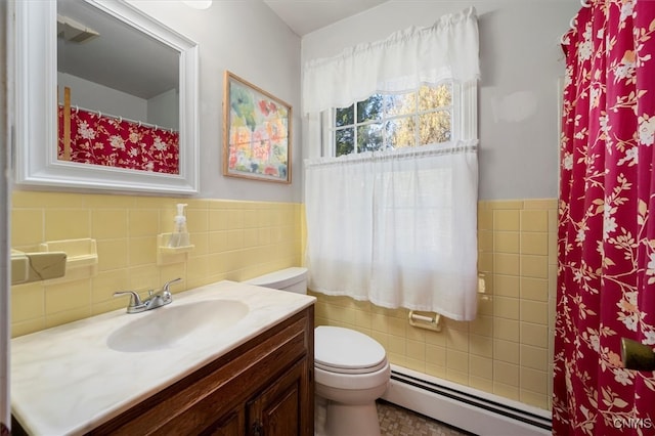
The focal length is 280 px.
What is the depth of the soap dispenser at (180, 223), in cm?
113.7
